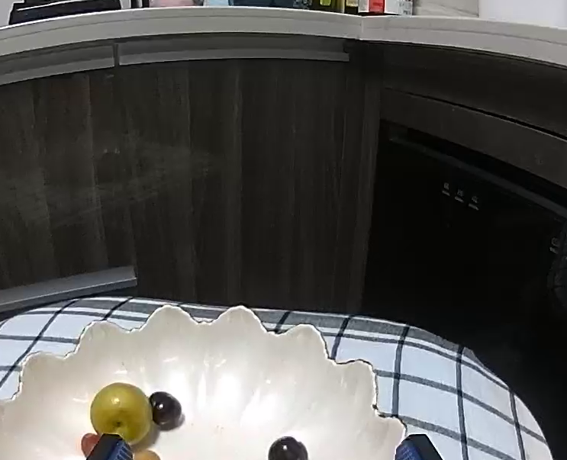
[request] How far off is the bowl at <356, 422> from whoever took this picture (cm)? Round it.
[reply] 30 centimetres
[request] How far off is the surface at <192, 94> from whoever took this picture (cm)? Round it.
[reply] 66 centimetres
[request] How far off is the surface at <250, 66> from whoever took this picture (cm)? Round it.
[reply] 68 centimetres
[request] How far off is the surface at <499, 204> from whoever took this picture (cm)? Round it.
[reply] 54 centimetres
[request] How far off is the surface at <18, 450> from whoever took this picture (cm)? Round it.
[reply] 27 centimetres
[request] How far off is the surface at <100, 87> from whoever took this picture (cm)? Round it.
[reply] 60 centimetres
